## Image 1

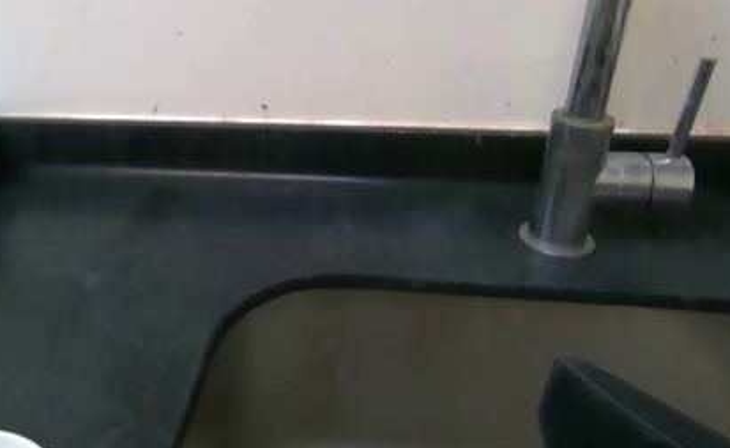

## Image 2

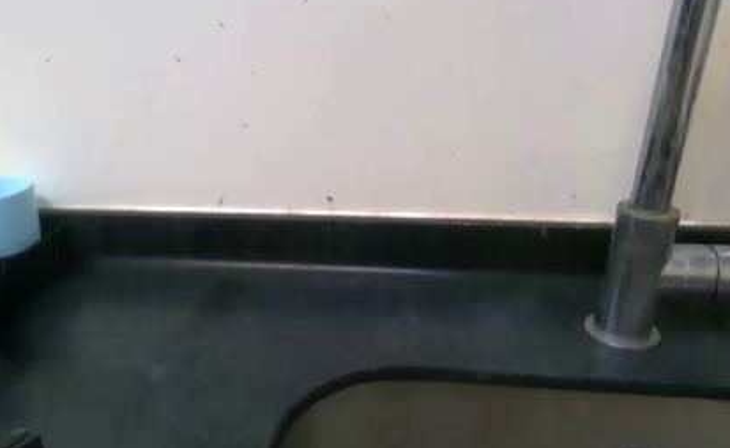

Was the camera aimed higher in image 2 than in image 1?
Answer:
Yes.
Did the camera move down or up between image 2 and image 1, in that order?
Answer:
Down.
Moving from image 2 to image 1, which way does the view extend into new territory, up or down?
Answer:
Down.
